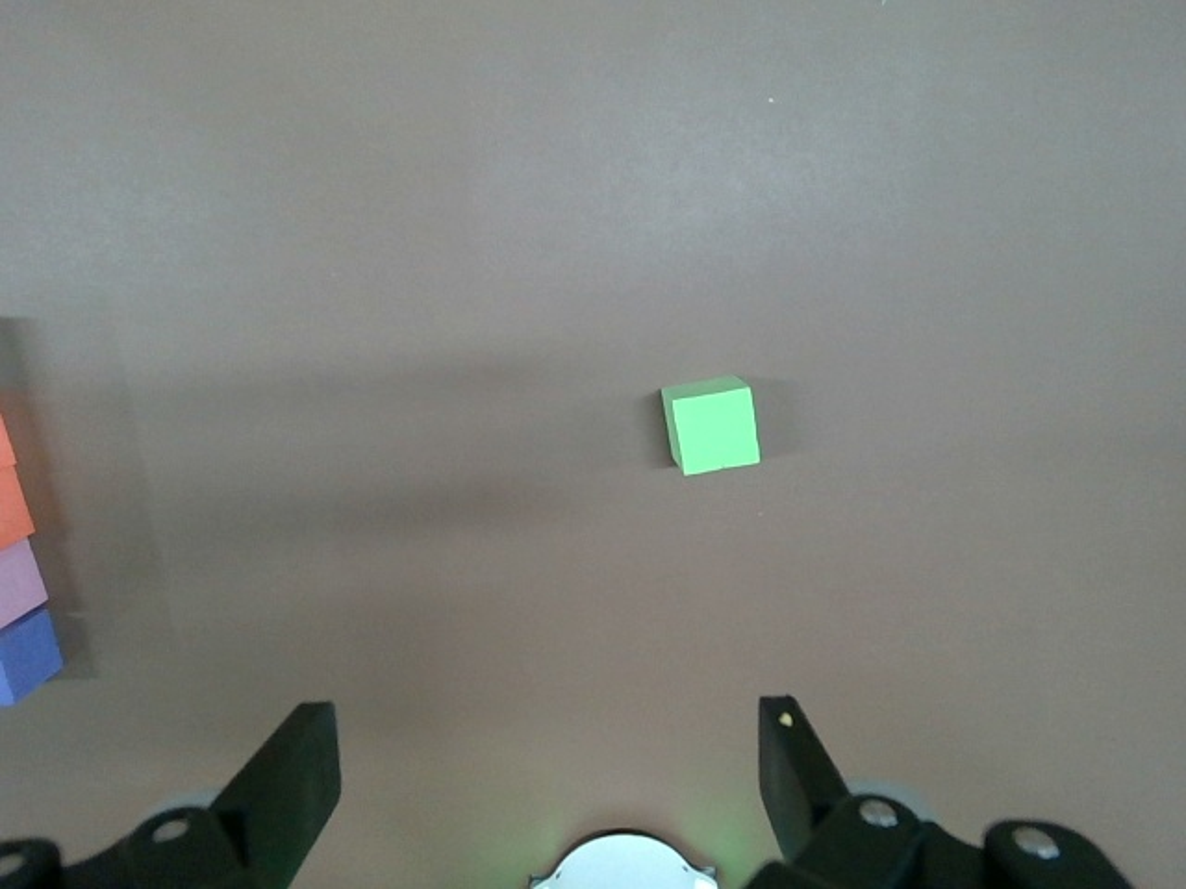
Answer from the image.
Q1. If the green cube @ (710,412) and the orange block @ (13,510) got mixed up and traded places, where would the orange block @ (13,510) sit relative to the green cube @ (710,412) afterward, left or right?
A1. right

Q2. In a selfie-style mirrored version of this photo, is the purple block @ (23,588) on the right side?
A2. yes

Q3. Which side of the purple block @ (23,588) needs a block so the green cube @ (710,412) can't slide sideways into it, left or right, from the camera's view?
A3. right

Q4. Which has less clearance from the photo's top edge, the purple block @ (23,588) or the green cube @ (710,412)?
A4. the green cube

